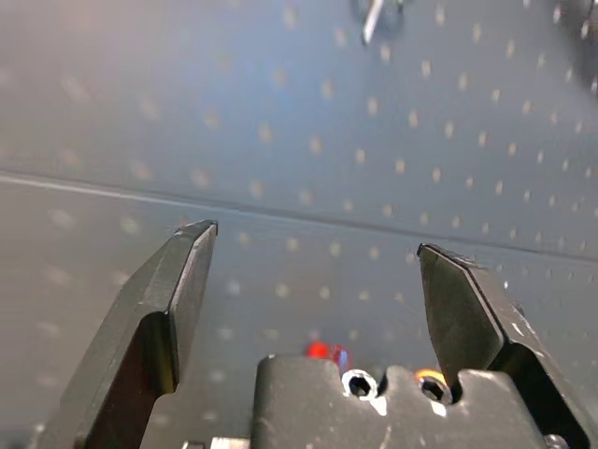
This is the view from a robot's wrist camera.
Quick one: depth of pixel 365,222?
Around 20.1cm.
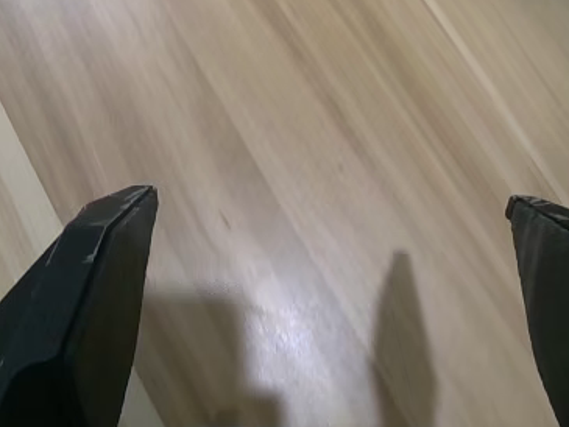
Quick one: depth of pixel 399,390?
Around 17.1cm.
